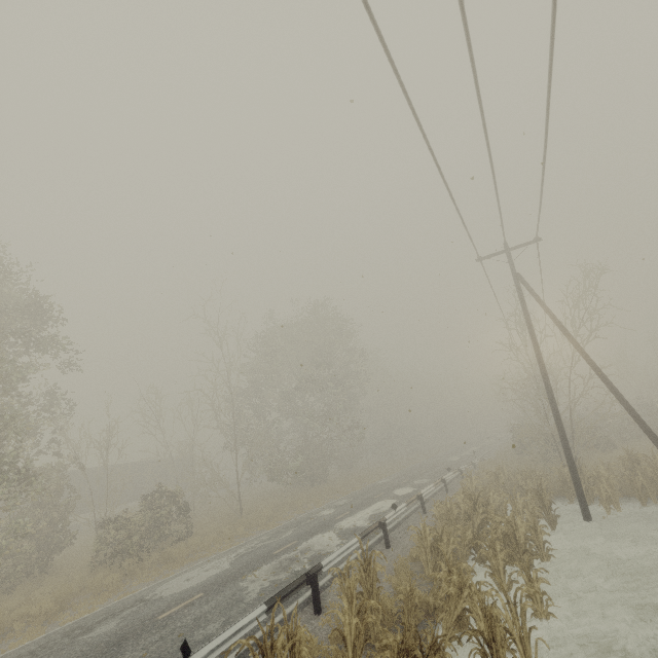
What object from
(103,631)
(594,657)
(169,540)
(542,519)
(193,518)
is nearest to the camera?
(594,657)

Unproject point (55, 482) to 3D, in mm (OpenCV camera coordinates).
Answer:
(-14600, 8190, 17531)

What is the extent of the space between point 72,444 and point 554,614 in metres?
25.2

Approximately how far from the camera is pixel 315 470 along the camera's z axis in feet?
108

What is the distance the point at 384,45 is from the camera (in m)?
5.76

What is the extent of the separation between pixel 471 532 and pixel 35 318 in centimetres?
2012

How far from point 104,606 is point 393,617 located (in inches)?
431

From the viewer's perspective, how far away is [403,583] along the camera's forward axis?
30.0 ft

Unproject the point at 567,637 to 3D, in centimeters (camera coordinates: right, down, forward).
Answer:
(525, 682, 726)

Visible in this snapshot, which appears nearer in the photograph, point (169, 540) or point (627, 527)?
point (627, 527)

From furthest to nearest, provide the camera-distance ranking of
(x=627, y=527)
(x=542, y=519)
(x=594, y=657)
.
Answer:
1. (x=542, y=519)
2. (x=627, y=527)
3. (x=594, y=657)

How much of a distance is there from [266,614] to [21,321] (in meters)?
15.6

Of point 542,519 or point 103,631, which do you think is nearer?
point 103,631

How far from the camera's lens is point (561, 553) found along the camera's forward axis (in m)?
11.1

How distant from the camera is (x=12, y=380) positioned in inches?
543

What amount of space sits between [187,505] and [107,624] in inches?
396

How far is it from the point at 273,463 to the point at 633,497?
22978mm

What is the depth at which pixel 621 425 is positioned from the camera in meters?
29.1

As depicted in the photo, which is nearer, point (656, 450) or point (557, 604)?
point (557, 604)
